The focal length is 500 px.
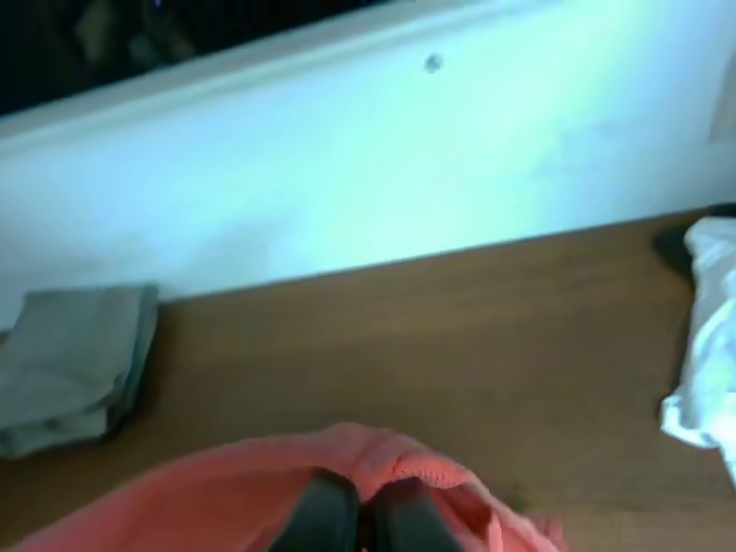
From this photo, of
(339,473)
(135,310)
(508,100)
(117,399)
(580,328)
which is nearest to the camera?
(339,473)

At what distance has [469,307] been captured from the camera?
2.517 feet

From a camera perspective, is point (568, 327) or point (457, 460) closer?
point (457, 460)

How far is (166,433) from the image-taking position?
2.523 feet

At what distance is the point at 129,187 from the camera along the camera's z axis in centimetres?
73.6

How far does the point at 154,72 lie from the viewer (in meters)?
0.635

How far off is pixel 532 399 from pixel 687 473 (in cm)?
18.1

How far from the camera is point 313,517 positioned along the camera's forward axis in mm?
61

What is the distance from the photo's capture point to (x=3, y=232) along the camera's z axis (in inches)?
31.90

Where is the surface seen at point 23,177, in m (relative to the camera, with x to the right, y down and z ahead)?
(-0.510, -0.147, 0.724)

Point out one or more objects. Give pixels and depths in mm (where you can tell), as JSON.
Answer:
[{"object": "cloth", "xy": [215, 491]}, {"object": "white wall", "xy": [382, 169], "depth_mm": 709}]

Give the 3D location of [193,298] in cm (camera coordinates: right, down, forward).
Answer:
(-33.2, 4.2, 94.4)

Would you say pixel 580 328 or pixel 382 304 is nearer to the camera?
pixel 580 328

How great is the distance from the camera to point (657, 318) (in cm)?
67.7

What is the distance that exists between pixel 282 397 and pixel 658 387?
51.0 cm

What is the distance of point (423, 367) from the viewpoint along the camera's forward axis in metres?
0.723

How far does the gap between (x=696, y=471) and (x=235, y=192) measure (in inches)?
27.01

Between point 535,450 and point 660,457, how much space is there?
0.444 feet
